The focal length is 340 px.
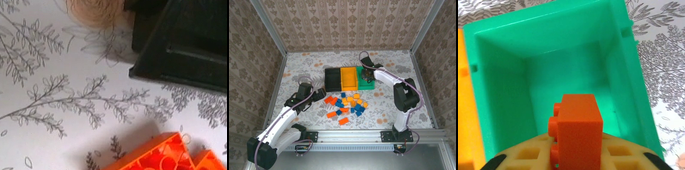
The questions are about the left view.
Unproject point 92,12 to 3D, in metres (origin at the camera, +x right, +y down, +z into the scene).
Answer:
(-0.014, -0.048, 0.225)

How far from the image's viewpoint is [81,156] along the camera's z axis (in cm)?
20.8

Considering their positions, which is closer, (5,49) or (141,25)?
(5,49)

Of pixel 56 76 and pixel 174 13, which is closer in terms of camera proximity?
pixel 174 13

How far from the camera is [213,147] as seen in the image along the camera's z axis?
0.248m

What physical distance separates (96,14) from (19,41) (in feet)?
0.179

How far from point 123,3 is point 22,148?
0.118 meters

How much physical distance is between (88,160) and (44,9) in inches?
3.88

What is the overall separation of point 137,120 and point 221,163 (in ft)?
0.221

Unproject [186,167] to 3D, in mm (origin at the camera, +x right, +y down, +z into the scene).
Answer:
(47, 53, 212)

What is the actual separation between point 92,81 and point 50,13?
0.050 metres

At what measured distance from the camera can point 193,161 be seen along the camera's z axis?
0.757ft

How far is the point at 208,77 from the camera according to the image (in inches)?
8.28

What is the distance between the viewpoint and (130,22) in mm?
235

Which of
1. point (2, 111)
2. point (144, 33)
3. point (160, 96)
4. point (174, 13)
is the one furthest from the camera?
point (160, 96)

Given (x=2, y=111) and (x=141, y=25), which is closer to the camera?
(x=2, y=111)

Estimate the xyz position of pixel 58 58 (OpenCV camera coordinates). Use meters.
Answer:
(-0.034, -0.017, 0.211)

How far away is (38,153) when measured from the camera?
0.199m

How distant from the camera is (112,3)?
23.1cm

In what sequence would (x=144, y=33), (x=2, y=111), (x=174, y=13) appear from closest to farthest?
1. (x=174, y=13)
2. (x=2, y=111)
3. (x=144, y=33)

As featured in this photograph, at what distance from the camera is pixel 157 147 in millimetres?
203

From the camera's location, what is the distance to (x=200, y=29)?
255mm

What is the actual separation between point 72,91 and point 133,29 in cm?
6.2
